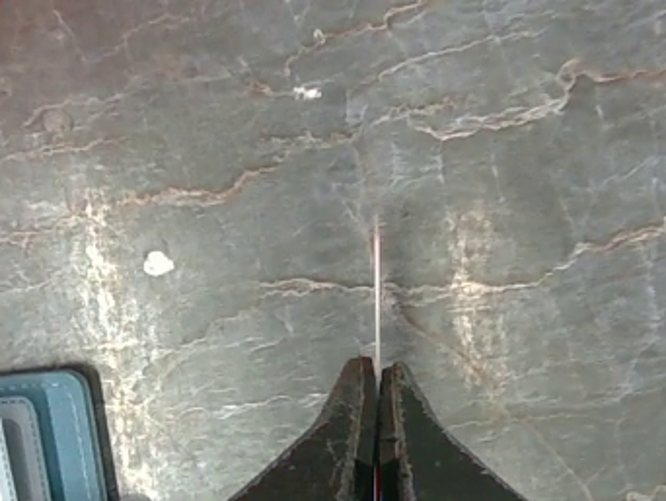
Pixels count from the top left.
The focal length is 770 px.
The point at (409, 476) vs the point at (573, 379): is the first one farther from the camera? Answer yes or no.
no

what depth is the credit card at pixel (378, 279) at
approximately 19.0 centimetres

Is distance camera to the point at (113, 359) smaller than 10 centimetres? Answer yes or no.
no

